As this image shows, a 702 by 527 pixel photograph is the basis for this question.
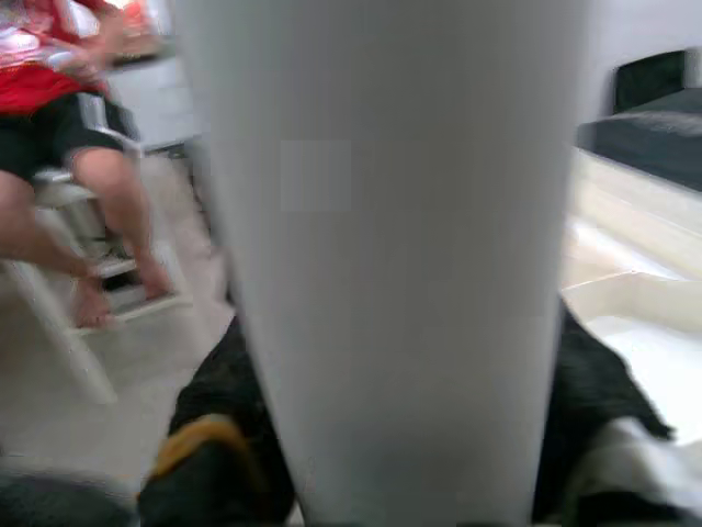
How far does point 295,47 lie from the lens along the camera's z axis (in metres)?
0.04

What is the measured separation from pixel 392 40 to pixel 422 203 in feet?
0.05

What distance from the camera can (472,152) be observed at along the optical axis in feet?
0.14

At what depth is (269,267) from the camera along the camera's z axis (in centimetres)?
5.4

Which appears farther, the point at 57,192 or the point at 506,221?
the point at 57,192

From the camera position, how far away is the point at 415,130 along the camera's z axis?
0.142ft

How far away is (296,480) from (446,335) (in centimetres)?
3.0

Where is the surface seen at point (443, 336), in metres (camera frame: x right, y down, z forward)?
(0.011, 0.009, 0.054)

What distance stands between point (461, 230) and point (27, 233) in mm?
1136

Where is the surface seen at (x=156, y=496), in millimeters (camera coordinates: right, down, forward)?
(-27, 32, 60)

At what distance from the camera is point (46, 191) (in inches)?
36.63

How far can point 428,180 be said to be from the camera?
4.5 centimetres

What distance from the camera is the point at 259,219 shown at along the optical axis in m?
0.05

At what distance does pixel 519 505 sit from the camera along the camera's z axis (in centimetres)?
6.2

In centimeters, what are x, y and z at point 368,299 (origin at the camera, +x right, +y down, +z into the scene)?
(0.2, 0.5, 5.2)

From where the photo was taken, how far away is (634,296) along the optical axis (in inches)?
10.42

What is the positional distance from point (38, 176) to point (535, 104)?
111.7 centimetres

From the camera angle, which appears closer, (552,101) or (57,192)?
(552,101)
